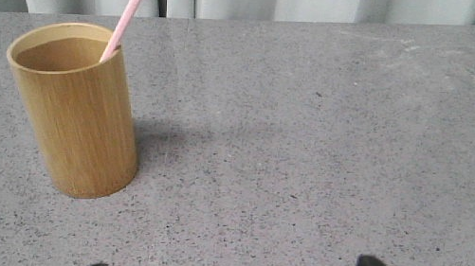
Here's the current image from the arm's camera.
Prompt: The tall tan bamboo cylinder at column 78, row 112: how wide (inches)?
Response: Width-wise, the tall tan bamboo cylinder at column 78, row 112 comes in at 3.1 in.

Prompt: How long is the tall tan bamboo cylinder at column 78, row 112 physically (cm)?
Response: The maximum extent of the tall tan bamboo cylinder at column 78, row 112 is roughly 14.6 cm.

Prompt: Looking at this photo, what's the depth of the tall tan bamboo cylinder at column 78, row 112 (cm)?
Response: Along the camera's viewing axis, the tall tan bamboo cylinder at column 78, row 112 is 34.8 cm out.

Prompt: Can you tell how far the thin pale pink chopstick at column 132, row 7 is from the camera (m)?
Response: The range from the camera to the thin pale pink chopstick at column 132, row 7 is 0.333 m.

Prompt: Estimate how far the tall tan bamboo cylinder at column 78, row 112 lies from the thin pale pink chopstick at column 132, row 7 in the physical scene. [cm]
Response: The estimated distance from the tall tan bamboo cylinder at column 78, row 112 to the thin pale pink chopstick at column 132, row 7 is 8.6 cm.

